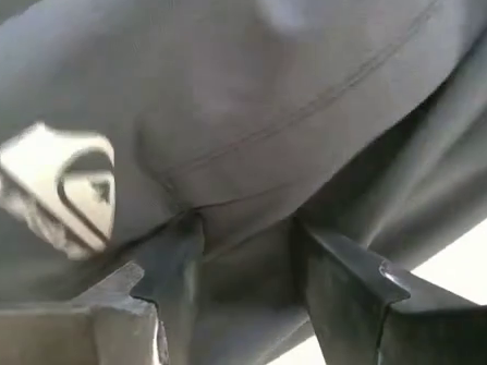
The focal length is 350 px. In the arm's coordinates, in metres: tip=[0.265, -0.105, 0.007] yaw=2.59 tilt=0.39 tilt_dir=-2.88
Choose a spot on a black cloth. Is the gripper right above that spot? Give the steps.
Black cloth: pixel (236, 218)
Where the gripper would land: (245, 233)
Gap right in the picture ≈ -0.006 m
Gap up in the picture ≈ 0.007 m
Picture right, in the arm's axes = (cos(yaw), sin(yaw)) = (cos(2.59), sin(2.59)) = (-0.852, 0.524)
Picture up, in the arm's axes = (-sin(yaw), cos(yaw)) = (-0.524, -0.852)
Move = gap right · picture right + gap up · picture up = -0.006 · (-0.852, 0.524) + 0.007 · (-0.524, -0.852) = (0.001, -0.009) m
New position = tip + move = (0.265, -0.105) + (0.001, -0.009) = (0.266, -0.114) m
Distance to move = √(0.001² + (-0.009)²) = 0.009 m
Lined up (within 0.02 m)? 0.009 < 0.02, so yes
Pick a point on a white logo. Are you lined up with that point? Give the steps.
White logo: pixel (58, 191)
Where the gripper would land: (245, 233)
Gap right in the picture ≈ -0.054 m
Gap up in the picture ≈ 0.015 m
Picture right, in the arm's axes = (cos(yaw), sin(yaw)) = (cos(2.59), sin(2.59)) = (-0.852, 0.524)
Picture up, in the arm's axes = (-sin(yaw), cos(yaw)) = (-0.524, -0.852)
Move = gap right · picture right + gap up · picture up = -0.054 · (-0.852, 0.524) + 0.015 · (-0.524, -0.852) = (0.038, -0.041) m
New position = tip + move = (0.265, -0.105) + (0.038, -0.041) = (0.303, -0.146) m
Distance to move = √(0.038² + (-0.041)²) = 0.056 m
Lined up (within 0.02 m)? 0.056 ≥ 0.02, so no
